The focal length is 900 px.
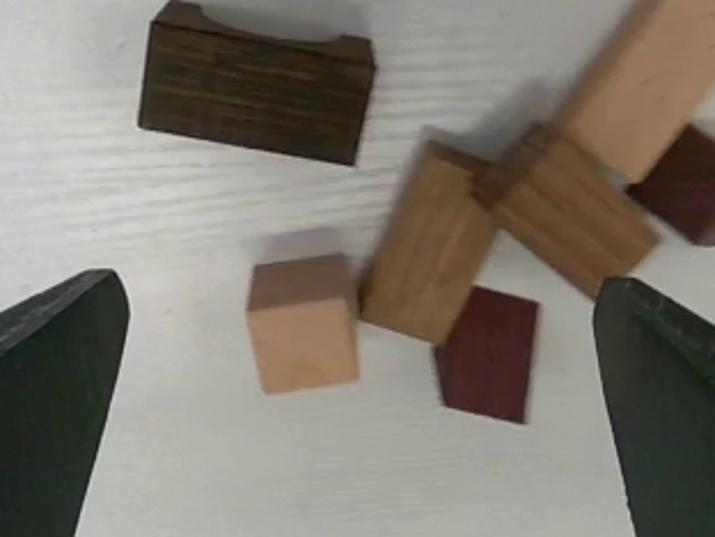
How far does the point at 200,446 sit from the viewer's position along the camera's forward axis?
1.059 feet

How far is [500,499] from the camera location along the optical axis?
0.338 metres

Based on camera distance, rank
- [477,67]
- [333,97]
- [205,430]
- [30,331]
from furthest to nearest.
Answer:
[205,430]
[477,67]
[333,97]
[30,331]

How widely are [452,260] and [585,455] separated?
10.4 cm

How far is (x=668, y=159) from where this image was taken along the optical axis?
27.1 centimetres

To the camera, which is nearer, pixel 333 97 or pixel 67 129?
pixel 333 97

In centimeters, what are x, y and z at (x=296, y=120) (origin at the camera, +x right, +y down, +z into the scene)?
(-1.6, -4.0, 23.8)

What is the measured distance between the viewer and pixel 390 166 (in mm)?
276

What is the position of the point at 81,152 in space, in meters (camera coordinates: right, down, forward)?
(-0.083, -0.035, 0.271)

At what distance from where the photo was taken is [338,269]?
27.9 centimetres

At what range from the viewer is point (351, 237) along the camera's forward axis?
0.942ft

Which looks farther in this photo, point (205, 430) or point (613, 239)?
point (205, 430)

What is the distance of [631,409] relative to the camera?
0.129 m

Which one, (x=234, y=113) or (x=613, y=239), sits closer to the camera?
(x=234, y=113)

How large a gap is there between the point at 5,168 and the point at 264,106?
9.1 cm

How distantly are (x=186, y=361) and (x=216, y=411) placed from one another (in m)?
0.022

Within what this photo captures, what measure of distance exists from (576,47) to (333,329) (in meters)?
0.111

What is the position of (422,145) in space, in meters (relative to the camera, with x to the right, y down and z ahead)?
(0.020, -0.038, 0.273)

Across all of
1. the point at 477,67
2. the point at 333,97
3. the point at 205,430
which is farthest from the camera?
the point at 205,430

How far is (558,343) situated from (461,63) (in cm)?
10.5

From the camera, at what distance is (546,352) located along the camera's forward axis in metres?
0.309

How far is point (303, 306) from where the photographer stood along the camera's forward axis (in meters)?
0.264

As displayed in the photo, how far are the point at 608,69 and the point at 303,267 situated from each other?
110 millimetres
